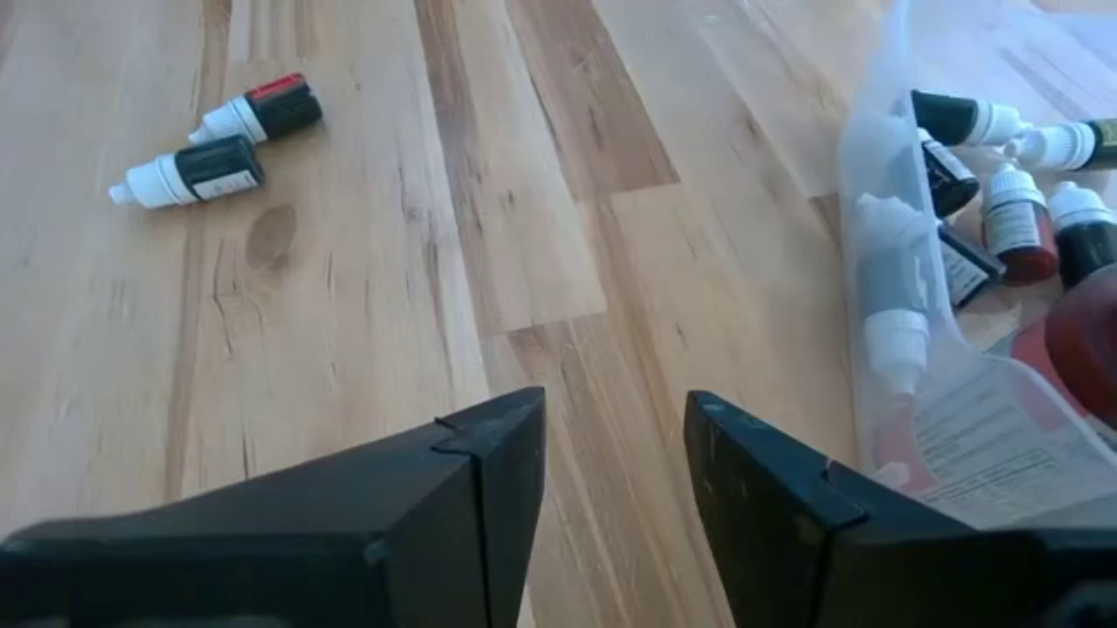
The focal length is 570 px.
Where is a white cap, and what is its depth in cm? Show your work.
Position in the image: (897, 332)
Edge pixels: (896, 309), (896, 393)
Size in pixels = 393 - 309 = 84 px
Real size ≈ 2.4 cm
Distance = focal length × real size / size in pixels = 570 × 2.4 / 84 = 16.3 cm
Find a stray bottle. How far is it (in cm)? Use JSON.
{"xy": [1014, 217], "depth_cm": 18.6}
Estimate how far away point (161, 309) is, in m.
0.18
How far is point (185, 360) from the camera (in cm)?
17.4
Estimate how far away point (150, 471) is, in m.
0.16
